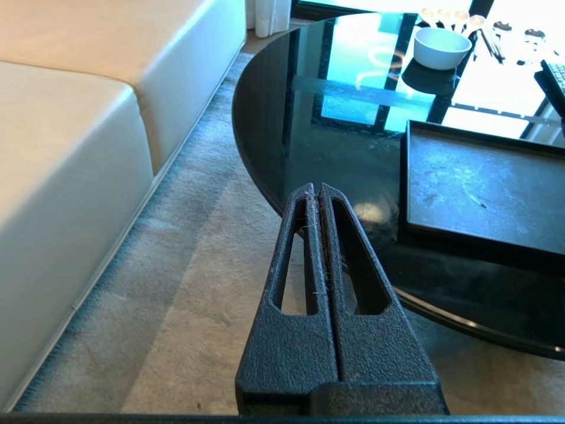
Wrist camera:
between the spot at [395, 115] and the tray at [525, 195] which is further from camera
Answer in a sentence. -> Of the spot at [395, 115] and the tray at [525, 195], the one farther from the camera is the spot at [395, 115].
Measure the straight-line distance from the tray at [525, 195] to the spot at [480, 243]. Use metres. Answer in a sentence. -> As the crow flies, the tray at [525, 195] to the spot at [480, 243] is 0.140 m.
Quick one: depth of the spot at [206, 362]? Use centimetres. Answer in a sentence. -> The spot at [206, 362] has a depth from the camera of 81.4 cm.
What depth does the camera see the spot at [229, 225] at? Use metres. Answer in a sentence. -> From the viewpoint of this photo, the spot at [229, 225] is 1.073 m away.
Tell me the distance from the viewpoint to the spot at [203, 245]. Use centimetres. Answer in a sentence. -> The spot at [203, 245] has a depth from the camera of 102.5 cm.
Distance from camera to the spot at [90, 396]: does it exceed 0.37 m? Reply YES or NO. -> YES
